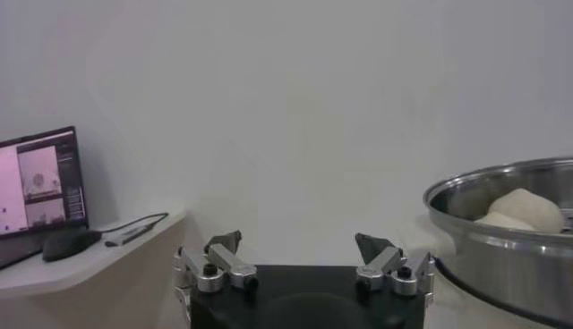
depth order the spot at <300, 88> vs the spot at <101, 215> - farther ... spot at <101, 215>
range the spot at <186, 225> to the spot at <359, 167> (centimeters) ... 45
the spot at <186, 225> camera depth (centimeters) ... 75
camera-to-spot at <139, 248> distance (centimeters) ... 77
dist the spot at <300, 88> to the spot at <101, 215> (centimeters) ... 62
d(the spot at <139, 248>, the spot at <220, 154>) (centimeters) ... 34
